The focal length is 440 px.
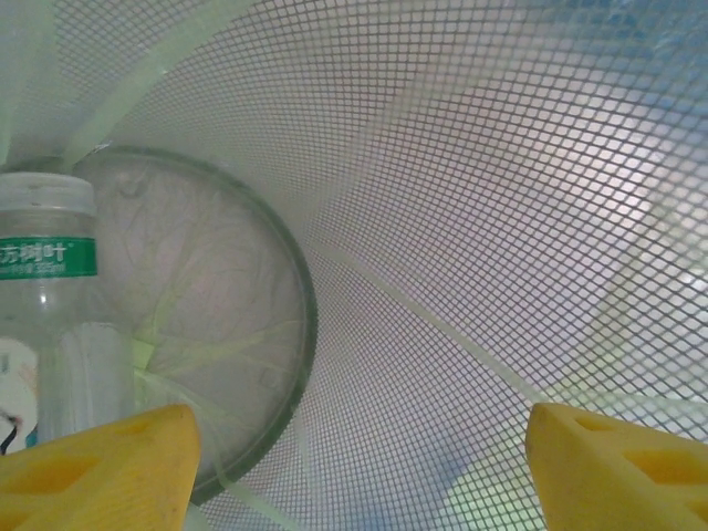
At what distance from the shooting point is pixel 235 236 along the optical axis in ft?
0.921

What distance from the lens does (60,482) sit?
70 millimetres

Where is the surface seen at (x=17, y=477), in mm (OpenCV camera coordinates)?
(-51, 32, 65)

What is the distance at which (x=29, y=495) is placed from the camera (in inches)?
2.38

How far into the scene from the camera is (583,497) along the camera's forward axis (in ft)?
0.236

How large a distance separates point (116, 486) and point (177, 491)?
0.024 meters

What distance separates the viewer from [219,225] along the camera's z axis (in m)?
0.277

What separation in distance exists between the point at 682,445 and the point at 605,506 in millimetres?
17

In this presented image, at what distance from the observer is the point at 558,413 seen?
8.4cm

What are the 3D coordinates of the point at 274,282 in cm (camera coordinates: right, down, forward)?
(-5.3, 1.2, 29.0)

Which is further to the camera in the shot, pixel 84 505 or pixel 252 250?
pixel 252 250

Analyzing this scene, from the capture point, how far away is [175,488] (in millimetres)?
84

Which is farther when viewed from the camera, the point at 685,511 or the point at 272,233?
the point at 272,233

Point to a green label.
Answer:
(50, 258)

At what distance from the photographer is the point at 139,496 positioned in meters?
0.071

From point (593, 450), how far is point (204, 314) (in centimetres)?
24.1
